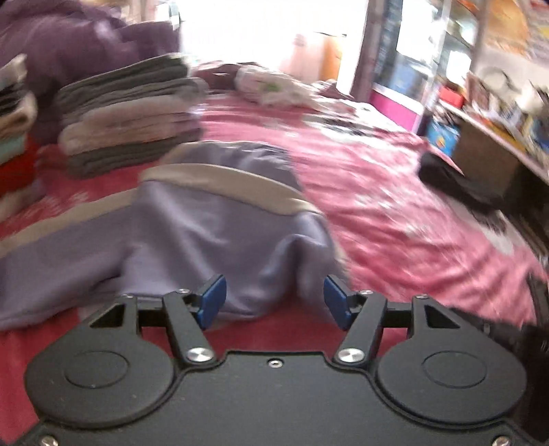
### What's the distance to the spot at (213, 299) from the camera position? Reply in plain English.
From the viewpoint of this photo, the spot at (213, 299) is 11.5 cm away.

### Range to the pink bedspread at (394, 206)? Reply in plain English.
The camera is separated from the pink bedspread at (394, 206) by 36.3 cm.

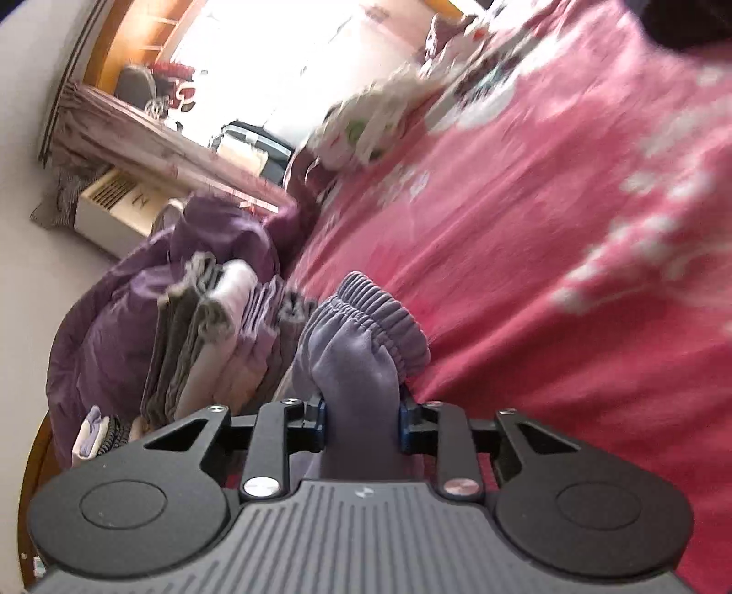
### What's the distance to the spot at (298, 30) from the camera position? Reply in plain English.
From the viewpoint of this photo, the spot at (298, 30) is 224.4 cm away.

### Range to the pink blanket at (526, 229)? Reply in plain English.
The camera is separated from the pink blanket at (526, 229) by 17.9 cm.

